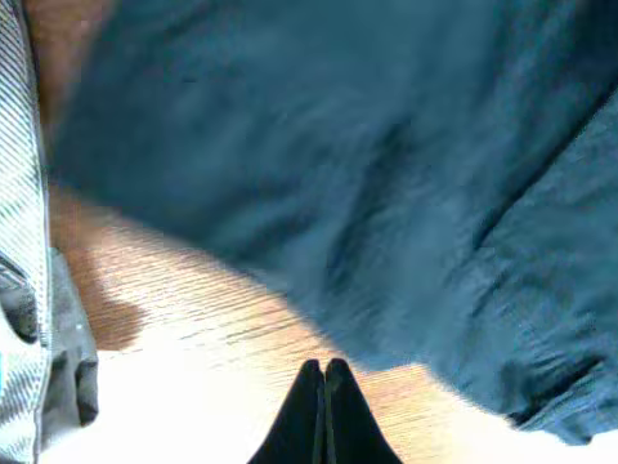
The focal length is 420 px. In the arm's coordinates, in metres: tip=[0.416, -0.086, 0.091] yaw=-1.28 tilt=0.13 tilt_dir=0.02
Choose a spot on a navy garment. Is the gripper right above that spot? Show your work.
Navy garment: pixel (452, 161)
Spot straight below the gripper: (321, 235)
Gap right in the picture ≈ 0.058 m
Gap up in the picture ≈ 0.033 m
Picture right, in the arm's axes = (cos(yaw), sin(yaw)) = (cos(-1.28), sin(-1.28)) = (0.287, -0.958)
Picture up, in the arm's axes = (-sin(yaw), cos(yaw)) = (0.958, 0.287)
Move = gap right × picture right + gap up × picture up = 0.058 × (0.287, -0.958) + 0.033 × (0.958, 0.287) = (0.048, -0.046) m
Goal = tip + move = (0.416, -0.086) + (0.048, -0.046) = (0.464, -0.132) m
Distance to move = √(0.048² + (-0.046)²) = 0.066 m
Lined up (within 0.02 m)? 0.066 ≥ 0.02, so no
